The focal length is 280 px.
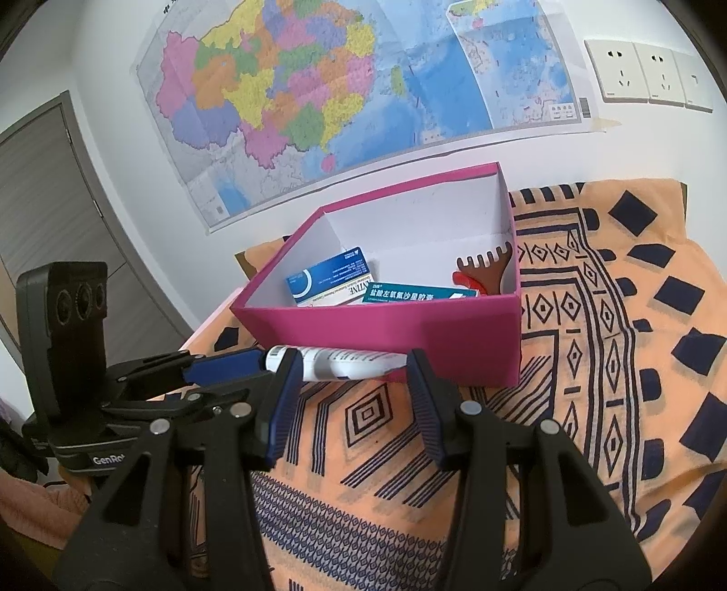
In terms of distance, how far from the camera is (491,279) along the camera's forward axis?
0.871ft

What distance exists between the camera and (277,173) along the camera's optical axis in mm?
510

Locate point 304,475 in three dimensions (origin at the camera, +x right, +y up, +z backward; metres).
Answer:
(-0.042, -0.169, -0.204)

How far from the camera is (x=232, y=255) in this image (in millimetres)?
782

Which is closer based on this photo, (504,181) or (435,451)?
(435,451)

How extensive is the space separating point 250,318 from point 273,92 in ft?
1.286

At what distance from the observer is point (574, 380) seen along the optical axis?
160mm

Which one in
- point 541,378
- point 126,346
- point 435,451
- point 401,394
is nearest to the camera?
point 435,451

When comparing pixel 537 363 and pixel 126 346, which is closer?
pixel 537 363

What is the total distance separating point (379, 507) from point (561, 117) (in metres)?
0.461

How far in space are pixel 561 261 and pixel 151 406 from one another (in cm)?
40.2

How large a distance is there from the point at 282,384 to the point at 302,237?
1.125ft

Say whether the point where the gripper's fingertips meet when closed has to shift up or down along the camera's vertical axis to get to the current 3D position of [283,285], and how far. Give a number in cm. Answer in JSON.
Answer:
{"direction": "up", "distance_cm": 3.6}

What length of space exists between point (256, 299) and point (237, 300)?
0.030 metres

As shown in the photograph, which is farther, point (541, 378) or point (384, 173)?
point (384, 173)

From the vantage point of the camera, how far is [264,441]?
0.221 feet

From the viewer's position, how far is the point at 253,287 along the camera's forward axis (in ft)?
1.091

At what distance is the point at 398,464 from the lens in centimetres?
18.5

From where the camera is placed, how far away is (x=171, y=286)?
1269 mm

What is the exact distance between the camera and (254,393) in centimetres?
8.8

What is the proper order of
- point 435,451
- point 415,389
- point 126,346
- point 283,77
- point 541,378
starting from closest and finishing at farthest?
point 435,451
point 415,389
point 541,378
point 283,77
point 126,346

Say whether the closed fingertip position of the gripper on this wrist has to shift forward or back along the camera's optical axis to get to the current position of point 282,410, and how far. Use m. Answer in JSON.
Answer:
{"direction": "back", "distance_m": 0.049}

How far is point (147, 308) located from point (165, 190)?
749 mm

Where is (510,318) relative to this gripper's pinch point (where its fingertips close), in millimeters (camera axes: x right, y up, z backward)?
(94, 16, -19)

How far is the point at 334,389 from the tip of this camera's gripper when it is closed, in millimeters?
169

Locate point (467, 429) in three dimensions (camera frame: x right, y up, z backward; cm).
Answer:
(3.3, -4.1, -6.8)

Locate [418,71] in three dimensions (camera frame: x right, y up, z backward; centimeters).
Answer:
(8.9, 28.8, -28.7)
